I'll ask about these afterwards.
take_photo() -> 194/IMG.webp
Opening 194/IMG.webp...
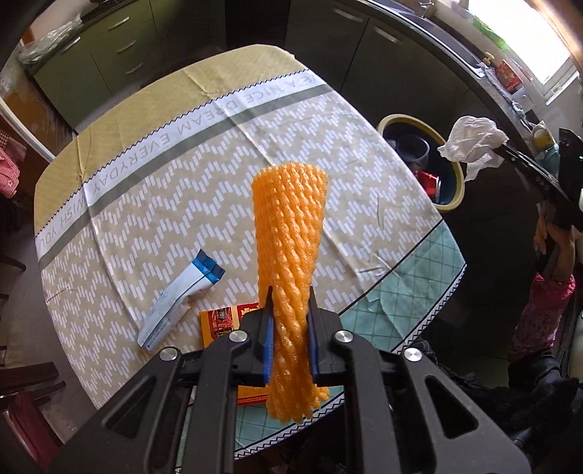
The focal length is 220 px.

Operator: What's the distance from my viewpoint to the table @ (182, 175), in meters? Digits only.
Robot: 0.246
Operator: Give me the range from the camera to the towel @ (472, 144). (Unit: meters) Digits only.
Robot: 0.201
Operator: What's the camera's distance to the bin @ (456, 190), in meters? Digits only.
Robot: 0.377
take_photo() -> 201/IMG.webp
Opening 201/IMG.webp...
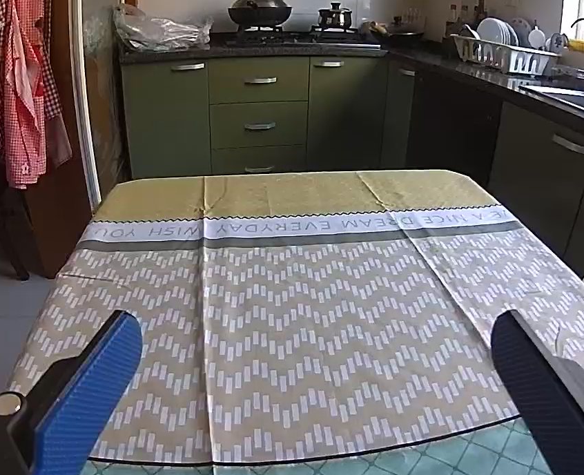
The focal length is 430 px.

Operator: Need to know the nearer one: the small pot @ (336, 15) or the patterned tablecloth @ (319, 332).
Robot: patterned tablecloth
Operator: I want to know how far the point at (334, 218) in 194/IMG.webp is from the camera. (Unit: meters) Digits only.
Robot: 0.256
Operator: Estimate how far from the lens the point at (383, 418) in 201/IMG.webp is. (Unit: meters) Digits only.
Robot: 0.286
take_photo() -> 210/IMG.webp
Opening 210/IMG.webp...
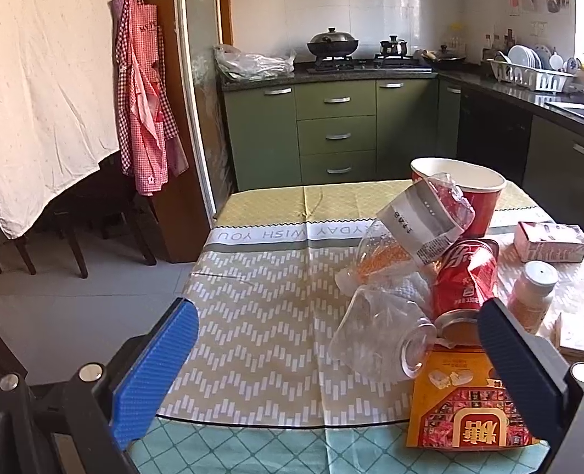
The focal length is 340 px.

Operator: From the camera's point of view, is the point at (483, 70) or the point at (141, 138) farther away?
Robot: point at (483, 70)
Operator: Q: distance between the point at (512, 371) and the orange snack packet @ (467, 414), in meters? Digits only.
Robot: 0.198
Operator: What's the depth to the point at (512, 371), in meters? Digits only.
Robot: 0.077
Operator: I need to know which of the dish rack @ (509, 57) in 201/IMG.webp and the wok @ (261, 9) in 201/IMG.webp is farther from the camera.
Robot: wok
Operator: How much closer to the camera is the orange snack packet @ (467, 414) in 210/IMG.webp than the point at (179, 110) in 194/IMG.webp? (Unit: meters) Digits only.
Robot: 0.048
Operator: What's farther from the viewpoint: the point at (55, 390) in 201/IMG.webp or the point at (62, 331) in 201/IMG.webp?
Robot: point at (62, 331) in 201/IMG.webp
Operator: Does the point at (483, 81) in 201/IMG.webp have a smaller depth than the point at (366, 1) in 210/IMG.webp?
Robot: Yes
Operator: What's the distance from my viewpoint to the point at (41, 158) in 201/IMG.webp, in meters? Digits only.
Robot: 1.216
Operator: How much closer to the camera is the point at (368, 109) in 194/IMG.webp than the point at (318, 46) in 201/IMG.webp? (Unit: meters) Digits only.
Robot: 1.058
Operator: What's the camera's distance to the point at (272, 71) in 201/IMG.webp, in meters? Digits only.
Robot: 1.834
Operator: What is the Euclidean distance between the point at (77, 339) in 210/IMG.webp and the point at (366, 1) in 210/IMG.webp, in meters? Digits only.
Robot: 2.649
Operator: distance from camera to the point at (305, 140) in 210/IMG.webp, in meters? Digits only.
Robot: 1.922
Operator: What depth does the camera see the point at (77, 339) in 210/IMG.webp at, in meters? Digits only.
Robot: 1.299
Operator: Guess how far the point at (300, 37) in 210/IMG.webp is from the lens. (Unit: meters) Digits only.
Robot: 2.028
